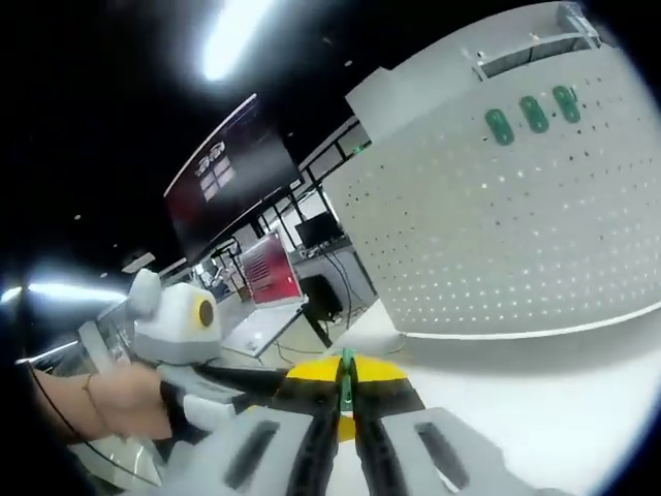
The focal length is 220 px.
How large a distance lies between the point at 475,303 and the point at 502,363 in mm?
113

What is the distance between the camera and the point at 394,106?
2.29 metres

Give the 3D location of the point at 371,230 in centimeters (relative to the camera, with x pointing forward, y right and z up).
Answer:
(38.3, 4.9, 4.0)

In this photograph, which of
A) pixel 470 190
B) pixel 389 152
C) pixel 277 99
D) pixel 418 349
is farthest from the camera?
pixel 277 99

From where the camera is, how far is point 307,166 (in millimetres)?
4682

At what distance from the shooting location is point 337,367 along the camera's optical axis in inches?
3.50

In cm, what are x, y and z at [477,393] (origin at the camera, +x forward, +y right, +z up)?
(22.3, 19.3, -20.1)

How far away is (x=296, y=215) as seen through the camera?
565.3cm

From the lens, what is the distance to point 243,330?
71.0 centimetres

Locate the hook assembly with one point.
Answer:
(347, 369)

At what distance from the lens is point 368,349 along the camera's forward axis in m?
0.48

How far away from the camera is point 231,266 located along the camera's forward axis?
4426mm

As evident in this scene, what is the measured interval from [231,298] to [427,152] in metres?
4.77

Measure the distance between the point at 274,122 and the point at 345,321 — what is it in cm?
225.1

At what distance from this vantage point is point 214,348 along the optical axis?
0.15m

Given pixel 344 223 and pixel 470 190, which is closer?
pixel 470 190

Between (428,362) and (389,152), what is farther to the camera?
(428,362)

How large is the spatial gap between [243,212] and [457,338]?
65.1cm

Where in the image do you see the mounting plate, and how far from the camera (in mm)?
(496, 227), 233 mm
